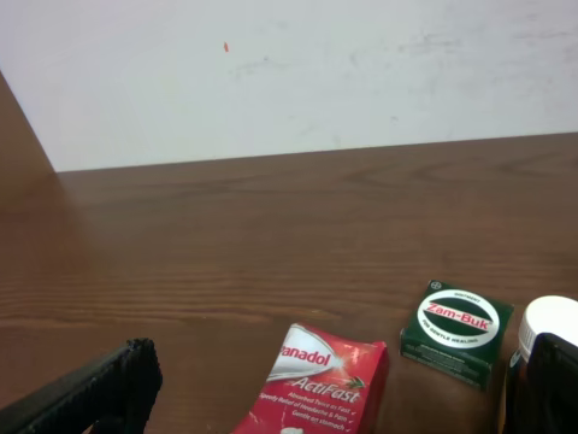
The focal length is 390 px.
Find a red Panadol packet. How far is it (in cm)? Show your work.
Location: (324, 386)
Edge pixels: (267, 379), (378, 403)
Span in the image = √((378 - 267)² + (403 - 379)²) = 114 px
Physical span ≈ 7.0 cm
Distance = focal length · physical span / span in the image = 390 · 7.0 / 114 = 23.9 cm
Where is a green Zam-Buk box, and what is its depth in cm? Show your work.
Location: (453, 333)
Edge pixels: (411, 318), (499, 348)
Span in the image = √((499 - 411)² + (348 - 318)²) = 93 px
Physical span ≈ 6.0 cm
Distance = focal length · physical span / span in the image = 390 · 6.0 / 93 = 25.2 cm
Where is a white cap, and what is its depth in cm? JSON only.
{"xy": [556, 315], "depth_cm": 16.5}
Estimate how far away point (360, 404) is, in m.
0.22
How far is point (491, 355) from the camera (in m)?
0.25
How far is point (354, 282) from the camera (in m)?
0.36
